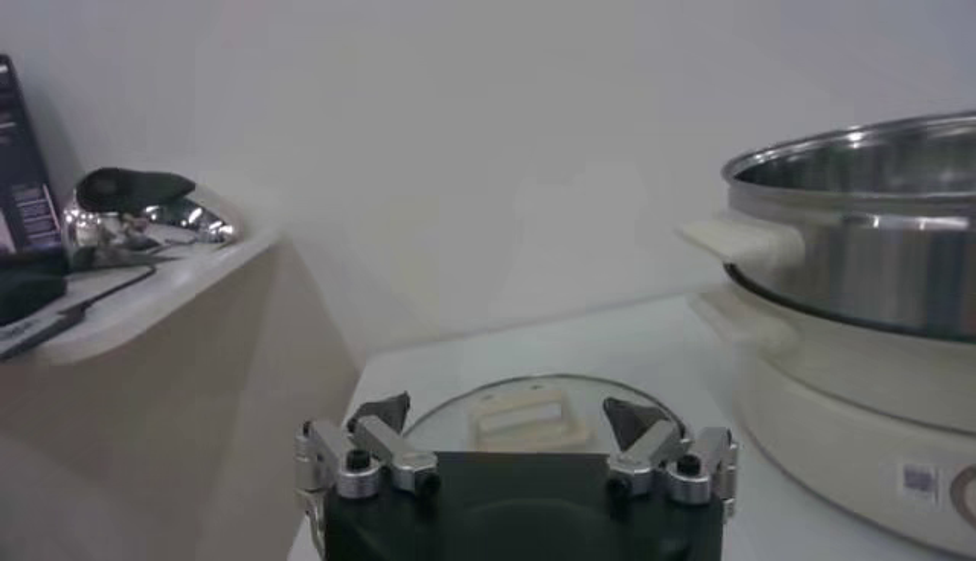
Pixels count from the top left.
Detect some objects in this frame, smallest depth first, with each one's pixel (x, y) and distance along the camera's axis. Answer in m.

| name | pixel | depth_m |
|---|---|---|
| shiny silver metal object | [883, 215] | 0.247 |
| white electric cooker | [879, 424] | 0.291 |
| white shelf | [112, 323] | 0.370 |
| glass pot lid | [551, 412] | 0.430 |
| white electric cooker | [662, 349] | 0.570 |
| shiny silver metal object | [200, 217] | 0.593 |

